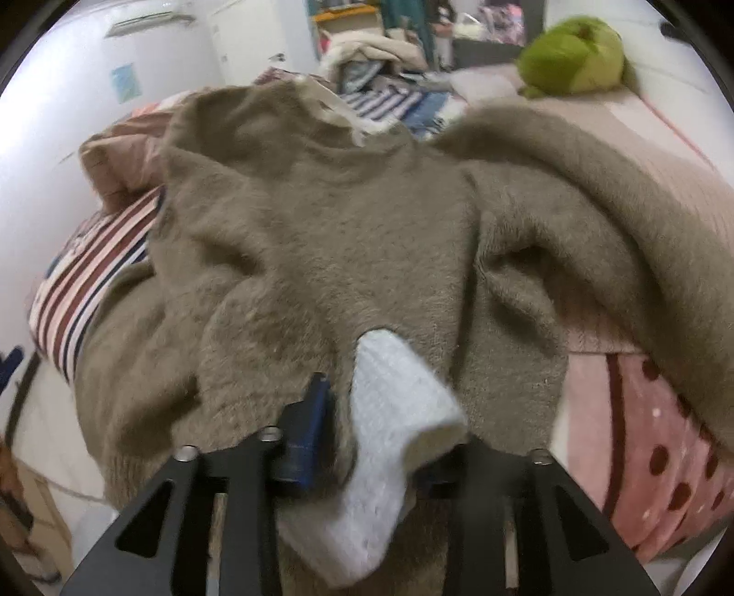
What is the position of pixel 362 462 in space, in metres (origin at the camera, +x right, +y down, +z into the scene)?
(0.001, 0.045, 0.076)

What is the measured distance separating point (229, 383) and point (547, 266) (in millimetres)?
176

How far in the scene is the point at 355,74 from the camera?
130.1 cm

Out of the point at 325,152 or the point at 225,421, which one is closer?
the point at 225,421

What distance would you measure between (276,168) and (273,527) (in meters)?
0.32

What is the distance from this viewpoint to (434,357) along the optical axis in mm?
110

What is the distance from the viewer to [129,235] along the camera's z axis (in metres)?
0.38

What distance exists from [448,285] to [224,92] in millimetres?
374

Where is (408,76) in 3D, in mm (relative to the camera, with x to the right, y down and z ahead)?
(209, -1022, 896)

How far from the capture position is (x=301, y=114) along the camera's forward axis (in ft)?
0.92

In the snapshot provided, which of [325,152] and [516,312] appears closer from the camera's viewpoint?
[516,312]

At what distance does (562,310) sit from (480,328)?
58mm

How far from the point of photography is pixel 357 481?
74 millimetres

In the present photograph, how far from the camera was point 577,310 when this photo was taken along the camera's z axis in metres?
0.13

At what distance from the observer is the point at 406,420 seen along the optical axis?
0.07 m

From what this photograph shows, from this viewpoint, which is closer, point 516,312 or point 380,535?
point 380,535

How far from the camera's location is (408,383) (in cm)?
8.0
